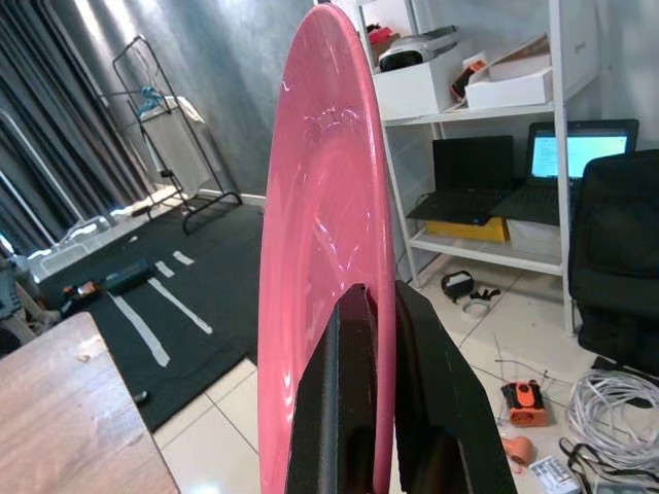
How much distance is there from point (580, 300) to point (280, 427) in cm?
94.7

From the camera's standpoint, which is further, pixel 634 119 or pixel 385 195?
pixel 634 119

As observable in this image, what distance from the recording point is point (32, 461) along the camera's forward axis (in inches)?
13.41

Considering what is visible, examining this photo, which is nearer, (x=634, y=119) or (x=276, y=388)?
(x=276, y=388)

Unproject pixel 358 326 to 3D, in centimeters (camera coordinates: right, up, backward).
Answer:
(0.6, -1.7, -8.1)

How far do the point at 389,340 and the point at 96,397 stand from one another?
41.8 cm

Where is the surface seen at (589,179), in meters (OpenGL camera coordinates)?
(0.576, 0.137, -0.917)

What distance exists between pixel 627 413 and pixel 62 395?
100.5cm

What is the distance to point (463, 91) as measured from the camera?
1061 mm

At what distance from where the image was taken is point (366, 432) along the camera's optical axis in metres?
0.06

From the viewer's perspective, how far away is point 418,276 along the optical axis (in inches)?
58.80

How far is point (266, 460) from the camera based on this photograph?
7.39 inches

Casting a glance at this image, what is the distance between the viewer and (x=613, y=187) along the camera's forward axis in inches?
34.57

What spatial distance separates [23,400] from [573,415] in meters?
0.99

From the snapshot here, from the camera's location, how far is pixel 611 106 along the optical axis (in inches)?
40.97

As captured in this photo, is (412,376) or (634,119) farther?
(634,119)

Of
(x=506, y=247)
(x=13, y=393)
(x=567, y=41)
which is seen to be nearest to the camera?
(x=13, y=393)

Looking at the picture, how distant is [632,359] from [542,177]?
516mm

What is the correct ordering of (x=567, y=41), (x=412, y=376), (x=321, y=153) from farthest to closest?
(x=567, y=41) > (x=321, y=153) > (x=412, y=376)

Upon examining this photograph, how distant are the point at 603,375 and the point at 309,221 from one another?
3.385 ft

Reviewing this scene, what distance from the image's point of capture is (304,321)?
18.3 centimetres

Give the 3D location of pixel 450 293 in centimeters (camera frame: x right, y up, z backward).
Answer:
(38.7, -16.7, -133.0)

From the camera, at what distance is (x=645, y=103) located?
0.99 metres
